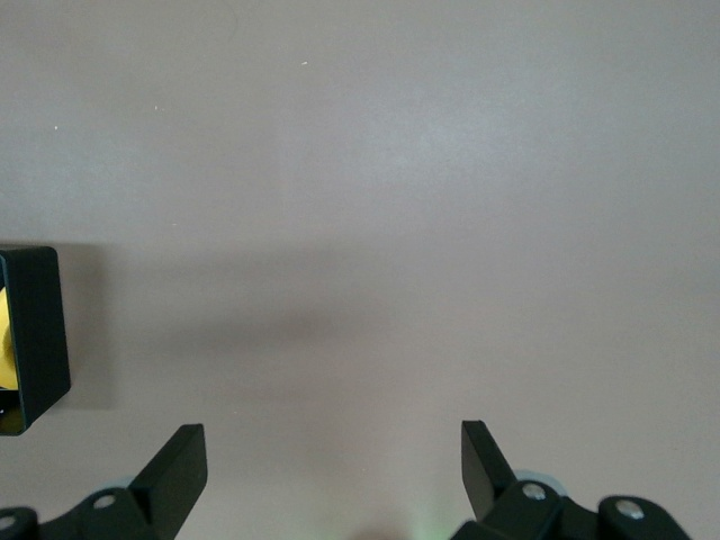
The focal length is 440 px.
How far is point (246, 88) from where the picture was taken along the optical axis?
22.33 inches

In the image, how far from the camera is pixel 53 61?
22.32 inches

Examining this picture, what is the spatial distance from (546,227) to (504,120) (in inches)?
6.05

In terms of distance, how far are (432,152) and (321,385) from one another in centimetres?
36.6

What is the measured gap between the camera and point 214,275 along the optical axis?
61.5 centimetres

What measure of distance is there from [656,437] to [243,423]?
0.62m

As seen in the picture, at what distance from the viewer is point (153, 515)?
0.12 meters

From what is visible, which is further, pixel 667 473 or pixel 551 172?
pixel 667 473

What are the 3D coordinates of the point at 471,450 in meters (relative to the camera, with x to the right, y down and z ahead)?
(0.035, 0.058, 0.141)

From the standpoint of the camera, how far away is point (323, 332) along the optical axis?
0.63 meters

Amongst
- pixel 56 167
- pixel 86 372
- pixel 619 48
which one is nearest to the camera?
pixel 619 48

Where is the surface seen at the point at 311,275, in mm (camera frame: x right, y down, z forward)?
(-73, 5, 612)

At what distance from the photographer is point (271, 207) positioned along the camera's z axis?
595mm

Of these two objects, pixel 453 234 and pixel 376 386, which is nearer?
pixel 453 234

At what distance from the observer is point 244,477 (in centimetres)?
67.4

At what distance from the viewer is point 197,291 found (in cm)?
62.1

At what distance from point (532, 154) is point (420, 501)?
53.9 centimetres

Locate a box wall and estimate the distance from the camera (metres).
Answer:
(39, 326), 0.578 metres
